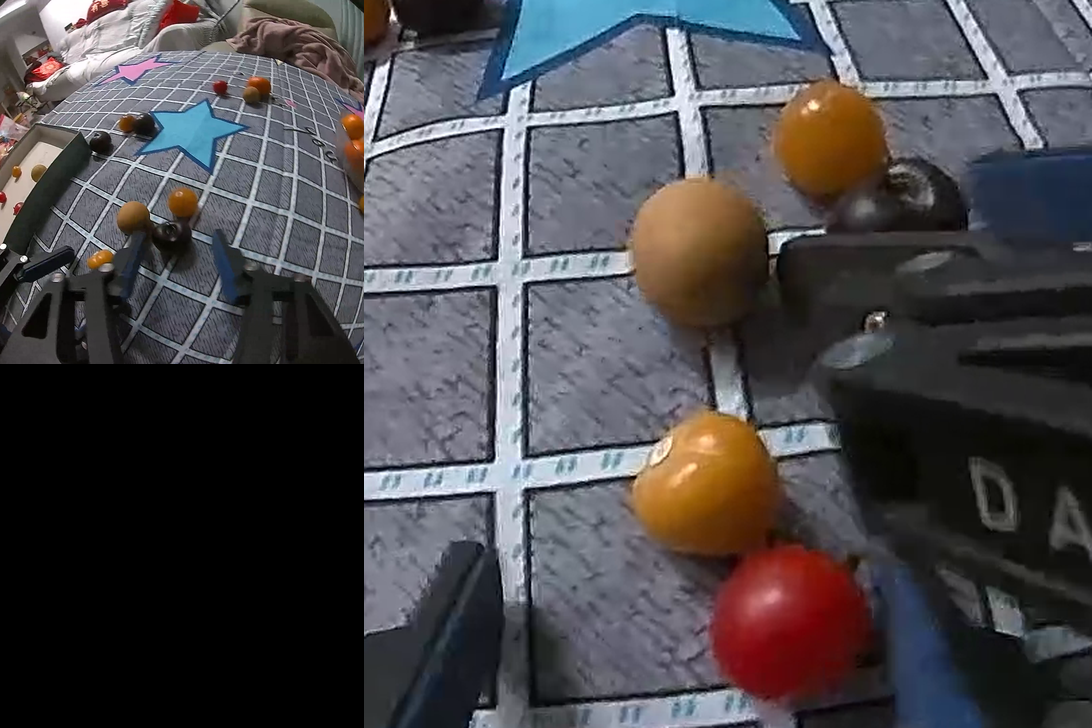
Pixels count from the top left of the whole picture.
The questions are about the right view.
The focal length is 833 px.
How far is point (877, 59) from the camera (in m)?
0.193
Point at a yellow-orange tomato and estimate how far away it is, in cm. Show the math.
Pixel: (708, 484)
Edge pixels: (675, 552), (754, 429)
Apparent size = √((754 - 675)² + (552 - 429)²) = 146 px
Actual size ≈ 2.1 cm
Depth = focal length × actual size / apparent size = 833 × 2.1 / 146 = 12.0 cm
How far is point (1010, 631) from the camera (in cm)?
11.8
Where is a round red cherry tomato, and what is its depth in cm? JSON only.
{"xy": [791, 623], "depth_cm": 10.6}
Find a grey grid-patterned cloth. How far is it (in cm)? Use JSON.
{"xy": [411, 367], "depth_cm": 15.0}
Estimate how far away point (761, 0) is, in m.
0.210
